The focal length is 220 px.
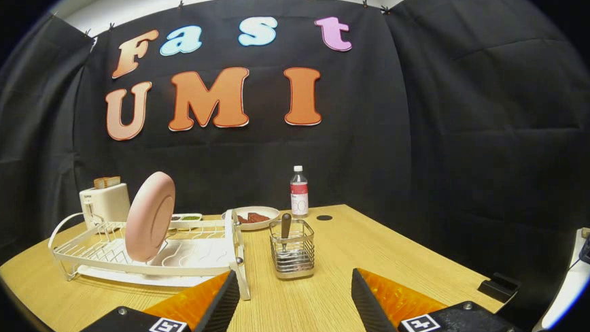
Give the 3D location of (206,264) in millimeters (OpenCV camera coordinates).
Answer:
(-173, 217, 371)

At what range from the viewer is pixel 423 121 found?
2.844 feet

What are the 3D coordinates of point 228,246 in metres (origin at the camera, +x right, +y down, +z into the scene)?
(-0.096, 0.133, 0.293)

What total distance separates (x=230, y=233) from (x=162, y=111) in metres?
0.780

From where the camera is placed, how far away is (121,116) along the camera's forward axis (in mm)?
777

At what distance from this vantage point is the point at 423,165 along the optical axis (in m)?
0.881

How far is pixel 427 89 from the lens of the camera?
2.666ft

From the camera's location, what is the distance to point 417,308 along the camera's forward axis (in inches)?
2.95

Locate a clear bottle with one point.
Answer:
[298,192]

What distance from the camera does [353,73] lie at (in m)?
0.939

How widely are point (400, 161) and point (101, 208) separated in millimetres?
1199

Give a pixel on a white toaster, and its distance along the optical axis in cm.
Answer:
(105, 203), 51.4 cm

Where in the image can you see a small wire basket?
[292,250]

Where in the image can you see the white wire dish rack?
(86,254)

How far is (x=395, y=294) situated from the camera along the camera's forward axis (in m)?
0.093

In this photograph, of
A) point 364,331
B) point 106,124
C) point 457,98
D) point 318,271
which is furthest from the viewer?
point 106,124

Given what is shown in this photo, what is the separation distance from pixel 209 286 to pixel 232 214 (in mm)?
295

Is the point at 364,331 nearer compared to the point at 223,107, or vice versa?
the point at 364,331

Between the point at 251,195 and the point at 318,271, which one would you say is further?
the point at 251,195

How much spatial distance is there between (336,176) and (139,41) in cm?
129.9

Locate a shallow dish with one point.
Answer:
(255,218)

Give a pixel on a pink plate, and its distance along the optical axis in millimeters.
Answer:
(149, 216), 291 millimeters

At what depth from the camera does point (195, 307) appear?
0.082 m
